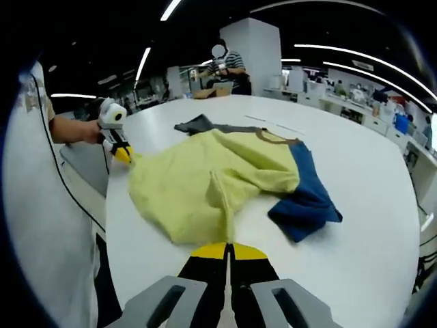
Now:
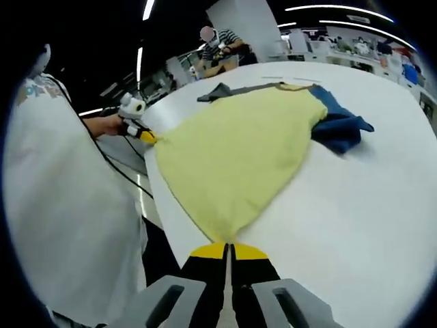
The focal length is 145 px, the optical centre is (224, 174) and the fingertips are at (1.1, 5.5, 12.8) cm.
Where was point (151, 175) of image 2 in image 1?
[111, 205]
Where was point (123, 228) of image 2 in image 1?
[77, 250]
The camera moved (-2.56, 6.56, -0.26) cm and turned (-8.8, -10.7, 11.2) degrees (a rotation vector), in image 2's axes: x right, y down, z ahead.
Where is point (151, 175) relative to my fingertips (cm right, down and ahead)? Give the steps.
Same point in image 1: (111, 205)
Lens distortion: too large to triangulate
Depth: about 27.1 cm
Right of the camera: about -15.2 cm
Down from the camera: about 0.2 cm
Offset = (right, down, depth) - fingertips = (-15.2, 0.2, 27.1) - (1.1, 5.5, 12.8) = (-16.3, -5.3, 14.3) cm
Between the fingers? no
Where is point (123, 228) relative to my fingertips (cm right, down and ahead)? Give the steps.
Same point in image 1: (77, 250)
Lens distortion: too large to triangulate
Depth: about 19.0 cm
Right of the camera: about -17.3 cm
Down from the camera: about 9.3 cm
Offset = (right, down, depth) - fingertips = (-17.3, 9.3, 19.0) - (1.1, 5.5, 12.8) = (-18.4, 3.8, 6.2) cm
Between the fingers? no
